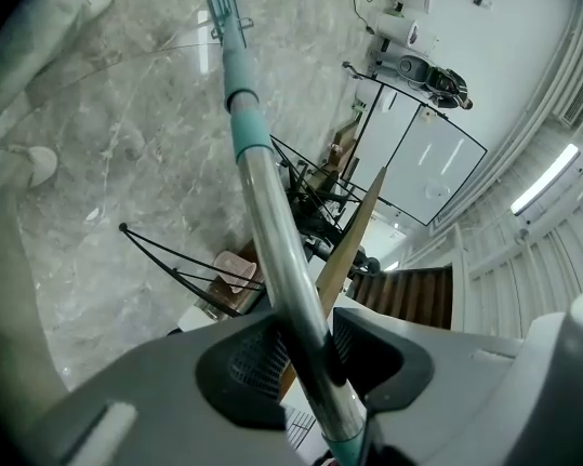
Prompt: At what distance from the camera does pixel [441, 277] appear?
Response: 79.5 inches

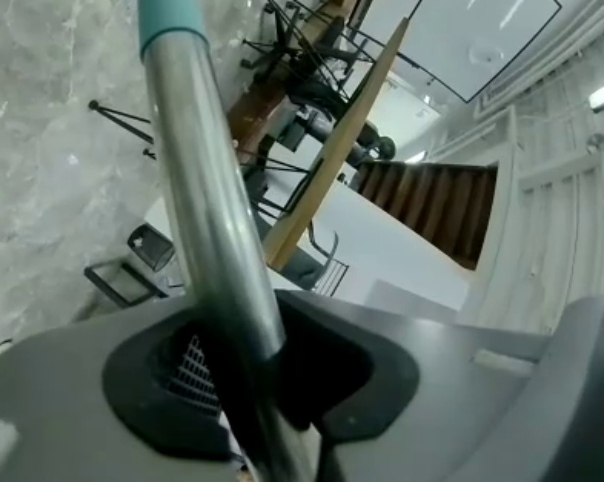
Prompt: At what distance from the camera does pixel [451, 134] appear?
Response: 140.8 inches

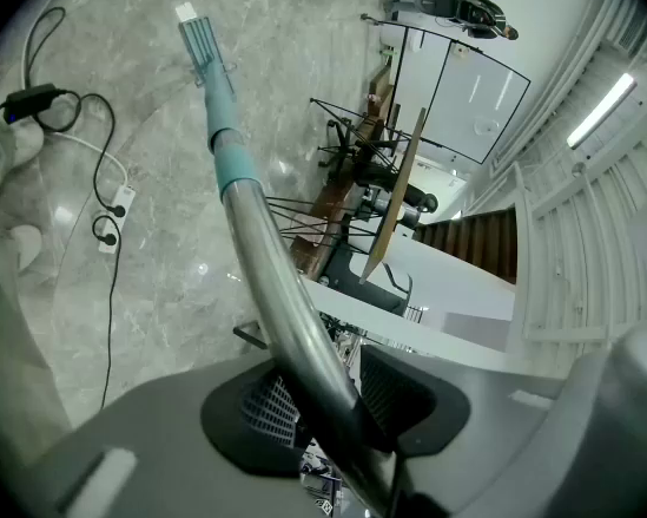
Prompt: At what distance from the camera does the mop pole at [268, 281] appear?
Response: 3.5 inches

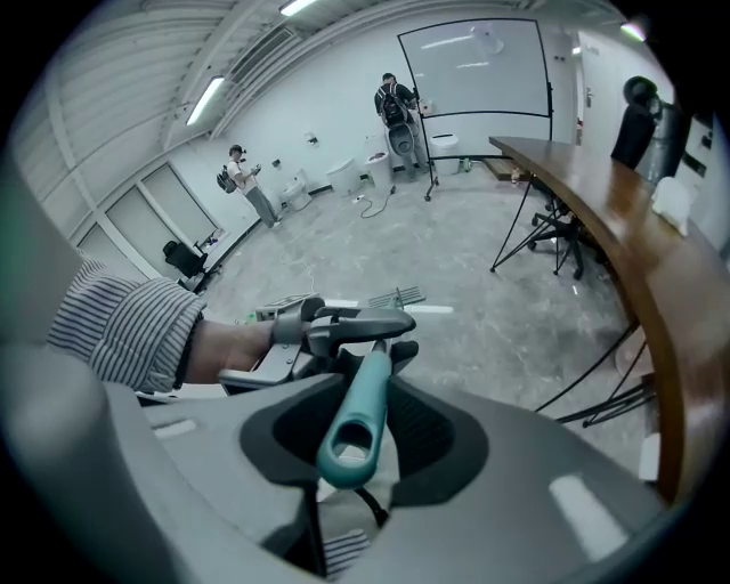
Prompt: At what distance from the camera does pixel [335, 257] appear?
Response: 62.3 inches

